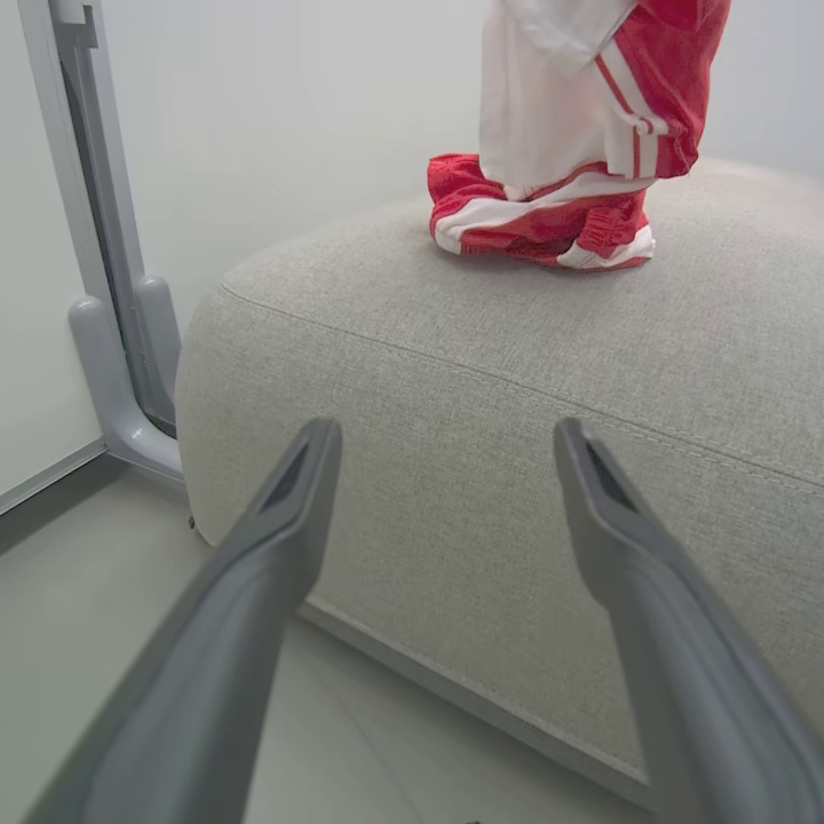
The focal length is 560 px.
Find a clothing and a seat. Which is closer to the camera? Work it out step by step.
Clothing: pixel (541, 222), depth: about 34.4 cm
Seat: pixel (650, 377), depth: about 29.2 cm
Comparison: 29.2 < 34.4
Answer: seat
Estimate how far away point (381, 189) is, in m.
1.00
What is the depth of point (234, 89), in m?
0.66
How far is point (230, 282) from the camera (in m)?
0.40
